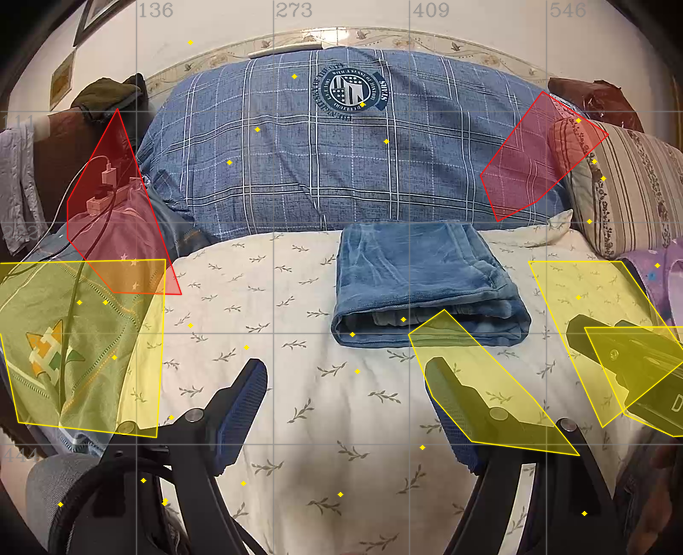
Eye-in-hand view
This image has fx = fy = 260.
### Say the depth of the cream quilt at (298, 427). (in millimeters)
187

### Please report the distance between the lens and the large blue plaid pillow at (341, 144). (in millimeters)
463

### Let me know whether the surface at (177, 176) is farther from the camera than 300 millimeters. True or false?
true

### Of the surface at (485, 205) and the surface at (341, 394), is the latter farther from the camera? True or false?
false

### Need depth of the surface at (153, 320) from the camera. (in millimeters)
297

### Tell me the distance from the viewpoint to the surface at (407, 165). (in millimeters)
468

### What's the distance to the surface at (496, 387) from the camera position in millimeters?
207

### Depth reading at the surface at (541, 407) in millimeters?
181

